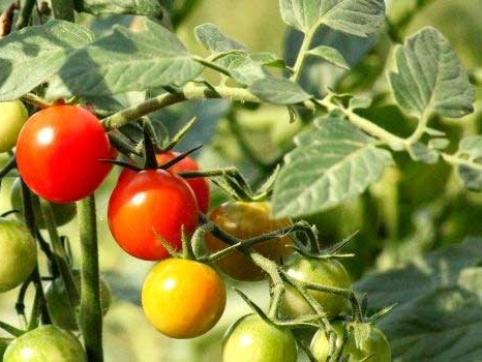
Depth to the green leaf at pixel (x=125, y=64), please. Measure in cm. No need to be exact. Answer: The range from the camera to the green leaf at pixel (x=125, y=64) is 45 cm.
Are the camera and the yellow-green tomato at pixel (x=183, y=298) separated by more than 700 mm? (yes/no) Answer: no
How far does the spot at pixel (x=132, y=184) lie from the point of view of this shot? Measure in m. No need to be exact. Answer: Relative to the camera, the spot at pixel (x=132, y=184) sits at a depth of 0.51 m.
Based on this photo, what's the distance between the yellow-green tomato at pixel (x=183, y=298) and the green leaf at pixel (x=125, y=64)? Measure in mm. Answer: The green leaf at pixel (x=125, y=64) lies at a distance from the yellow-green tomato at pixel (x=183, y=298) of about 77 mm.
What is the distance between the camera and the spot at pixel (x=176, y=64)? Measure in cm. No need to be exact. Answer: The estimated depth of the spot at pixel (x=176, y=64) from the camera is 45 cm.
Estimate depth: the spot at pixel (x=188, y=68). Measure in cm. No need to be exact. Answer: The spot at pixel (x=188, y=68) is at a depth of 45 cm.
